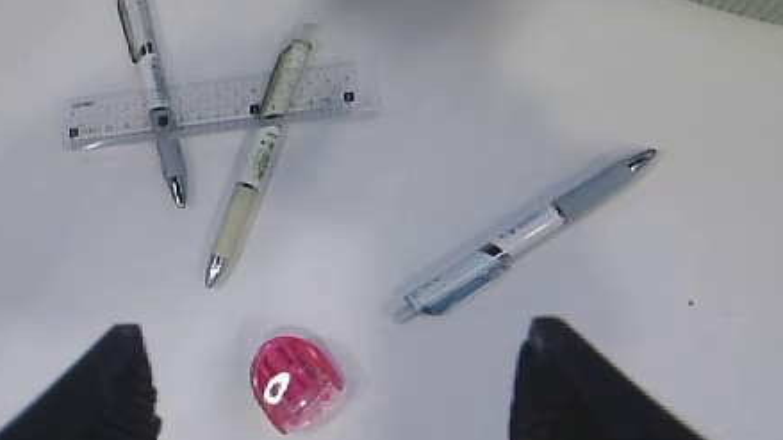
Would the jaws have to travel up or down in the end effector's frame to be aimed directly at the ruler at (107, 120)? Down.
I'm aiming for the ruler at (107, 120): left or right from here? Left.
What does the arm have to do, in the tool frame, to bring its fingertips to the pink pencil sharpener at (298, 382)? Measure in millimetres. Left 9 millimetres, then down 188 millimetres, then forward 228 millimetres.
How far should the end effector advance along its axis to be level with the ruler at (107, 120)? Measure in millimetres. 343 millimetres.
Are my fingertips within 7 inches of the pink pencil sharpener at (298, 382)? No.
